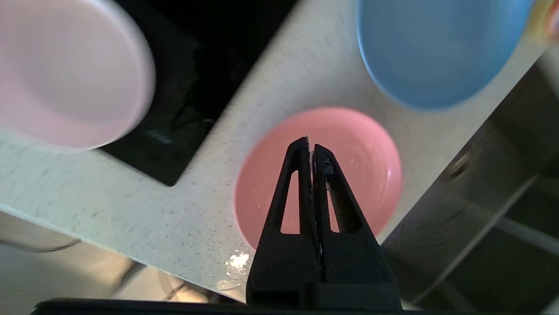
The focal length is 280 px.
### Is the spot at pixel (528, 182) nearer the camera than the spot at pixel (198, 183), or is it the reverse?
the spot at pixel (198, 183)

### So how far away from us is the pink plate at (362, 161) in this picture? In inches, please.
~13.6 inches

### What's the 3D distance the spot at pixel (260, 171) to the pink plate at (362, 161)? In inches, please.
~5.0 inches

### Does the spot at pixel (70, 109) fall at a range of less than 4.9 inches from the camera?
no

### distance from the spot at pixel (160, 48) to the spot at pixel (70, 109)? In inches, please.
~4.2 inches

